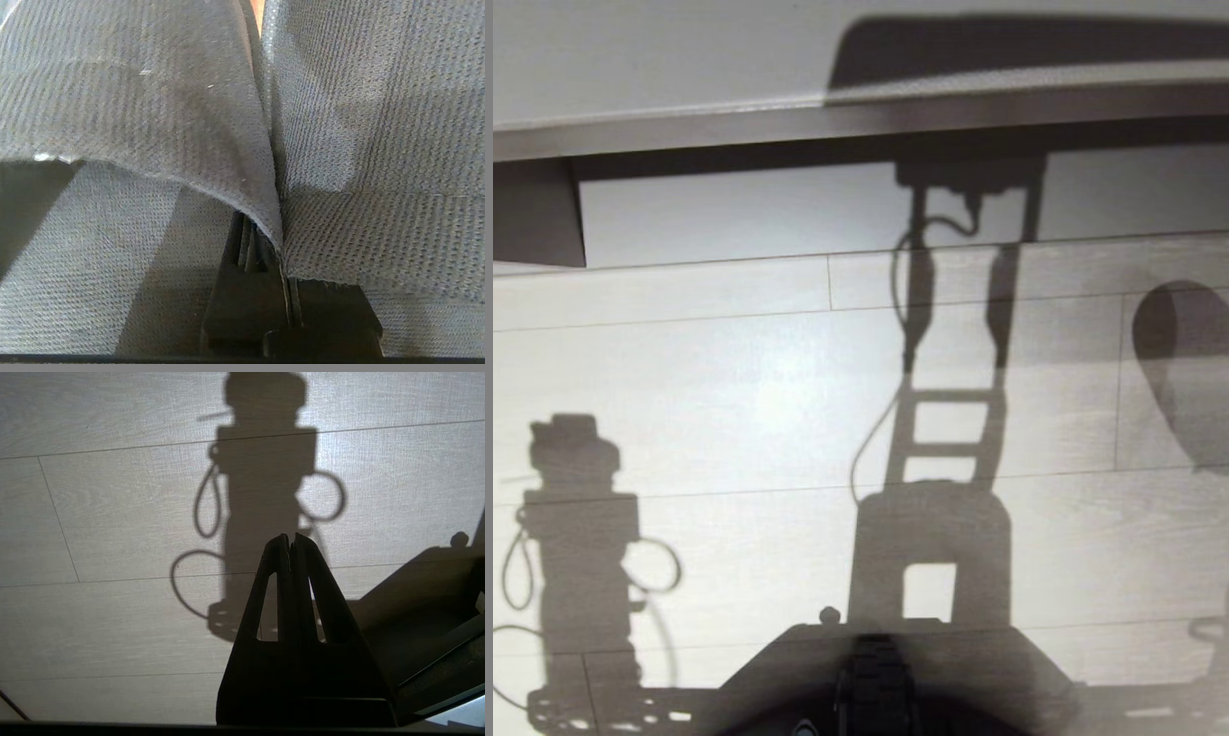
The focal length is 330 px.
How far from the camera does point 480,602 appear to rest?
427 mm

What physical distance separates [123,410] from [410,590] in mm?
484

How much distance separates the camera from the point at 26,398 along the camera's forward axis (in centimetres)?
43.9

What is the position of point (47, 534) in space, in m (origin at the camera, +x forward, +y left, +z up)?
(0.515, 0.295, 0.029)

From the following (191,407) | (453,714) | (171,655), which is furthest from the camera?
(171,655)

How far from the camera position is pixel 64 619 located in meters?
0.578

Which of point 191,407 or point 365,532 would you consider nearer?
point 191,407

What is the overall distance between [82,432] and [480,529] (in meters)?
0.570

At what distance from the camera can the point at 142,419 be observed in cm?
43.6

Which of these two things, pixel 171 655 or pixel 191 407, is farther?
pixel 171 655

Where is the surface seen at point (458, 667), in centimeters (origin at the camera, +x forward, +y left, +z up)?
(29.9, -20.5, -10.7)

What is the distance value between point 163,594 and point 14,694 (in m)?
0.406

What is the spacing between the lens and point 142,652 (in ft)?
1.940

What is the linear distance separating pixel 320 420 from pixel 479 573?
1.014 feet

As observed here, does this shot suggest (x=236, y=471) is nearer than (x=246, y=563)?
Yes

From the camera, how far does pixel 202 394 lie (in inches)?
16.51

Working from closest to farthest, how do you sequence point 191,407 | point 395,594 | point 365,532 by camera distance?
1. point 191,407
2. point 365,532
3. point 395,594

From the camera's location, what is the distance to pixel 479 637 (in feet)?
1.000

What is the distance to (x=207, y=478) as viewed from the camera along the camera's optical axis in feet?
1.506

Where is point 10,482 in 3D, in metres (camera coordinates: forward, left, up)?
(0.487, 0.330, 0.101)

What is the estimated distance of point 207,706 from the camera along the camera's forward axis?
0.637 metres

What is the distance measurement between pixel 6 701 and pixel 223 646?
467 mm

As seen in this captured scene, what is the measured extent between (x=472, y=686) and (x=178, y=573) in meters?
0.397
